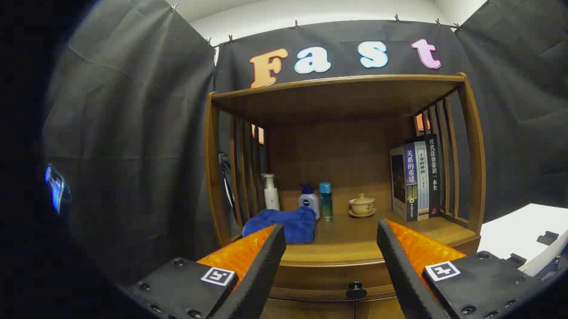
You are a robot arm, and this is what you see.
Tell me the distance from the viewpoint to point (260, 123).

0.673 m

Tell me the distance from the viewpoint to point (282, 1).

1.315 m

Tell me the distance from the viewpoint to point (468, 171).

0.727 m

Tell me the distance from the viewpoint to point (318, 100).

0.440 m

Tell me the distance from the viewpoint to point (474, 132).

0.248 m

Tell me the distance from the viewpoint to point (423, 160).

0.428 m

